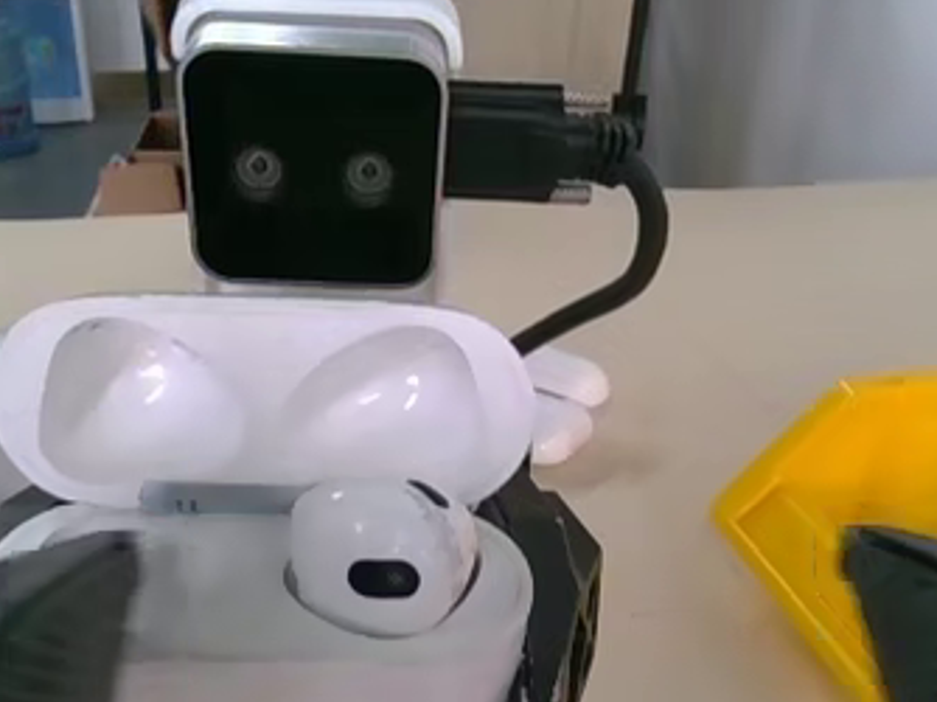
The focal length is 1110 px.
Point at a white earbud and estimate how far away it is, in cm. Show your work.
Pixel: (380, 548)
Opposite edges: (293, 558), (475, 558)
Span in pixels = 475 - 293 = 182 px
Real span ≈ 2.2 cm
Depth = focal length * real span / span in pixels = 1110 * 2.2 / 182 = 13.4 cm
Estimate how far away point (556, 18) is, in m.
1.118
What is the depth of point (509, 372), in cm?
15.4
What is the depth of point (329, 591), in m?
0.129
